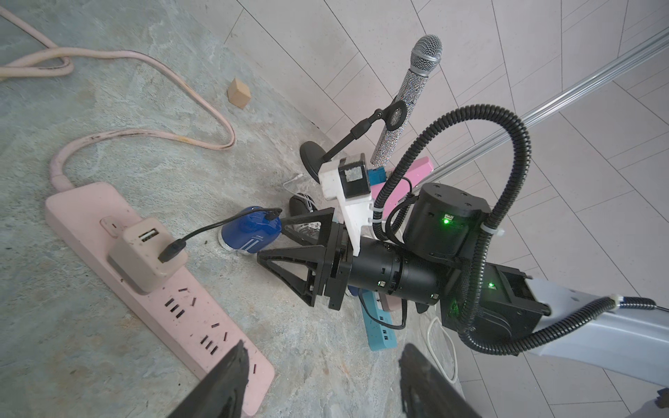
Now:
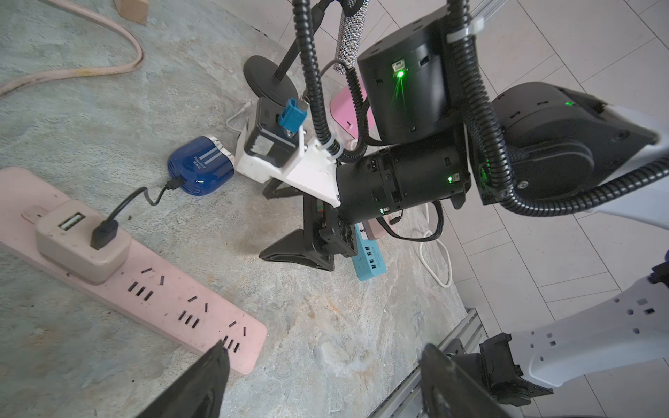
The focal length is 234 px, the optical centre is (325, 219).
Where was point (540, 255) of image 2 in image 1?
[550, 367]
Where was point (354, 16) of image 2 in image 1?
[394, 131]
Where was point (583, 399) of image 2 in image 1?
out of view
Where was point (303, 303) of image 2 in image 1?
[320, 356]
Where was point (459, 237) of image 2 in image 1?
hidden
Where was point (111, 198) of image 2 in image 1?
[197, 224]
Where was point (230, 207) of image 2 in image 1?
hidden
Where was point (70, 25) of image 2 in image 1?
[200, 103]
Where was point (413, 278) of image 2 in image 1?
hidden
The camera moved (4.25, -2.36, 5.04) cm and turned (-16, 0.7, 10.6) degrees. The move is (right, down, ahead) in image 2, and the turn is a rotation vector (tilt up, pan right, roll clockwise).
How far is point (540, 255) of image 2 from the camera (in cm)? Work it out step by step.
Match in image 1: (550, 367)
Lens distortion: small, but non-square pixels can throw off triangulation
Estimated depth ≈ 64.5 cm
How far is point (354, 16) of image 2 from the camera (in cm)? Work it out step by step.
Match in image 1: (394, 131)
Lens distortion: small, but non-square pixels can throw off triangulation
Estimated depth ≈ 37.2 cm
